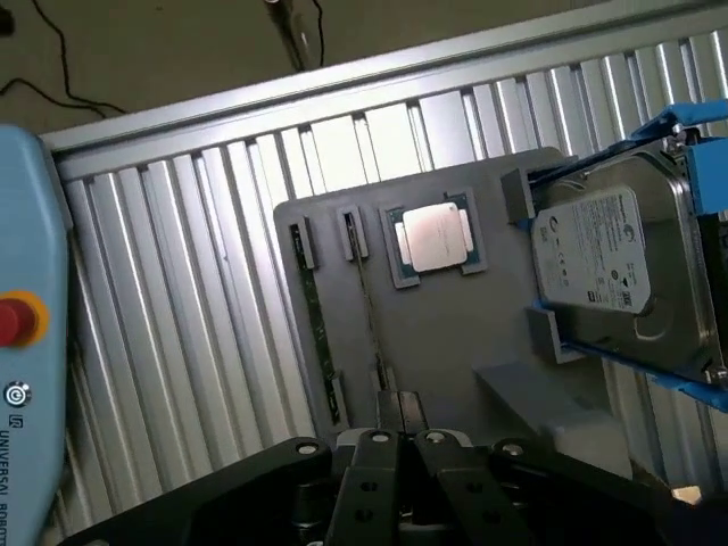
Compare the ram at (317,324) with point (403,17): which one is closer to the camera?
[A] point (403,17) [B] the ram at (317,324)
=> B
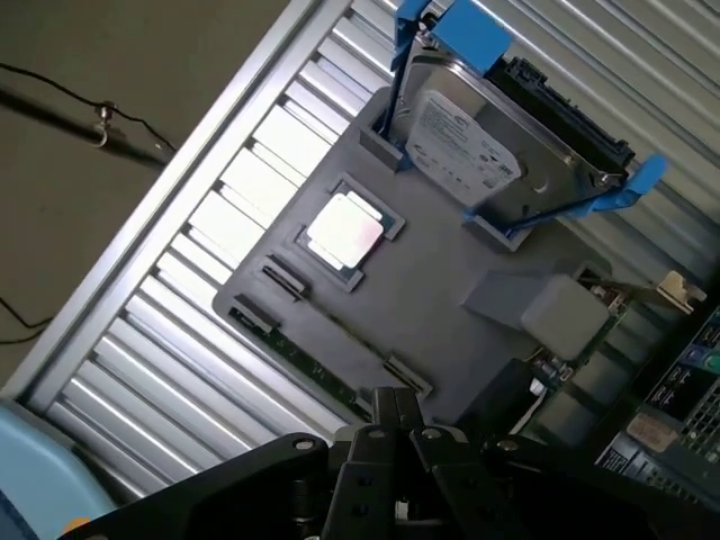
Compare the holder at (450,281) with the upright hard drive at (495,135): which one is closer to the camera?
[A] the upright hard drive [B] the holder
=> A
